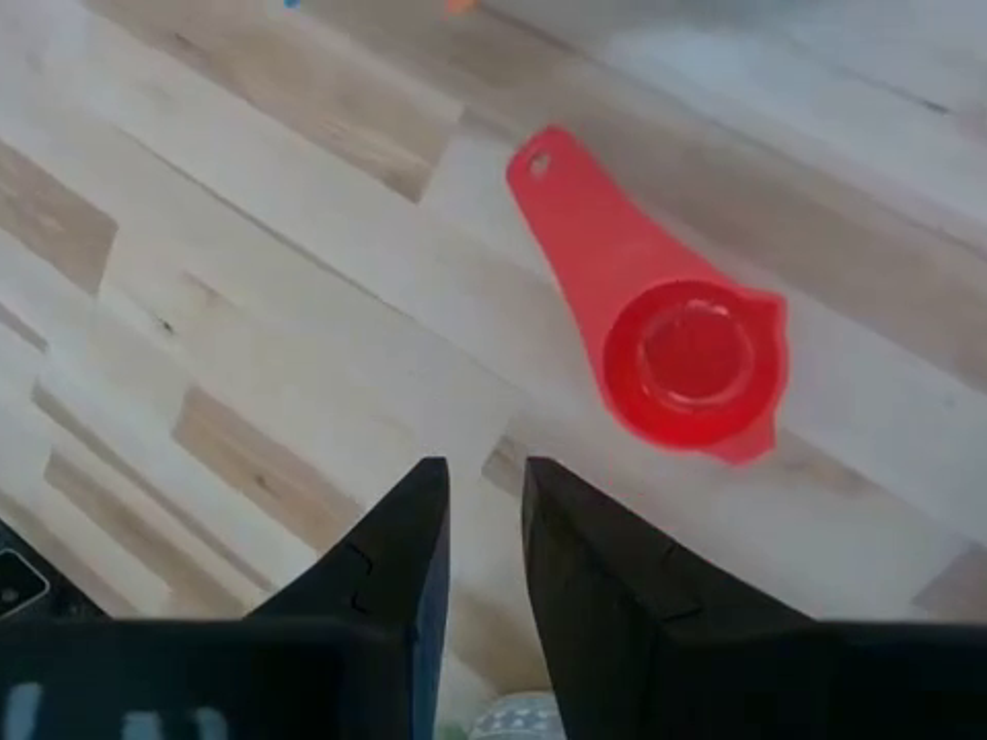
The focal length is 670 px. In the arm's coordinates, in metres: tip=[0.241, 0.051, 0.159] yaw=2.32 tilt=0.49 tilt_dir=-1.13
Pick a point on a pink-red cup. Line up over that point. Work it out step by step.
Pink-red cup: pixel (685, 360)
Going straight down, the gripper lands at: (647, 343)
Offset right in the image: about 0.014 m
Offset up in the image: about -0.006 m
Image right, in the arm's axes = (cos(yaw), sin(yaw)) = (cos(2.32), sin(2.32)) = (-0.681, 0.732)
Image up, in the arm's axes = (-sin(yaw), cos(yaw)) = (-0.732, -0.681)
Move = offset right * image right + offset up * image up = 0.014 * (-0.681, 0.732) + (-0.006) * (-0.732, -0.681) = (-0.005, 0.014) m
New position = tip + move = (0.241, 0.051) + (-0.005, 0.014) = (0.236, 0.065) m
Length of the move = sqrt((-0.005)^2 + 0.014^2) = 0.015 m
Lined up already (within 0.02 m)? 0.015 < 0.02, so yes
